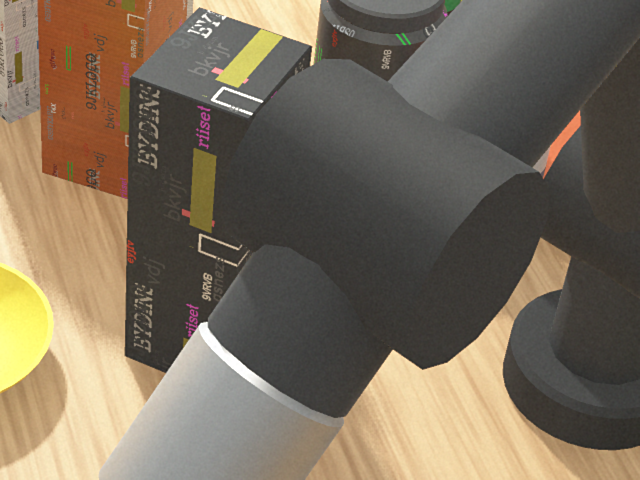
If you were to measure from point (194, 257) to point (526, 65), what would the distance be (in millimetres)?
317

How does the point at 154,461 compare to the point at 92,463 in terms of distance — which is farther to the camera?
the point at 92,463

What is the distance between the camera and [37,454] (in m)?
0.87

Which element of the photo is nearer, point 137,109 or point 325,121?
point 325,121

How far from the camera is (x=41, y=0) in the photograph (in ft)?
3.11

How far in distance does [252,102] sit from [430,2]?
251 mm

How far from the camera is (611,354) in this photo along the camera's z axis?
0.88m

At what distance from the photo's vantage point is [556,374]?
89.9 centimetres

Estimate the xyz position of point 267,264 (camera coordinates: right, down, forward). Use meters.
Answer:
(-0.018, 0.009, 0.559)

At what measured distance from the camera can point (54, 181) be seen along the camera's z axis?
1035mm

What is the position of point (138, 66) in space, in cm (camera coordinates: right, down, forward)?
(-10.9, -10.4, 95.5)

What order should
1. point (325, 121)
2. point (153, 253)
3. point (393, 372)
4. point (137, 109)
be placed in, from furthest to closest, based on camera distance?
point (393, 372), point (153, 253), point (137, 109), point (325, 121)

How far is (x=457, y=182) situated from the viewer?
527 mm

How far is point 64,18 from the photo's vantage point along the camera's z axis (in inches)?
37.47

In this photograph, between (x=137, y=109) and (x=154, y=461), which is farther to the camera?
(x=137, y=109)

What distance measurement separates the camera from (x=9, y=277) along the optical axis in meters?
0.93

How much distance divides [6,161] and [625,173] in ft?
1.48

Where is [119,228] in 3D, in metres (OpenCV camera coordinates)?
(-0.127, -0.007, 1.008)

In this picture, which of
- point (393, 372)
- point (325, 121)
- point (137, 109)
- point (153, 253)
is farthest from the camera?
point (393, 372)

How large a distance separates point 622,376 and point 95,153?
14.18 inches

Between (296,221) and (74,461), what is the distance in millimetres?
363

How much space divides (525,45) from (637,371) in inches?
14.38

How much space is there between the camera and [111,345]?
0.93 m
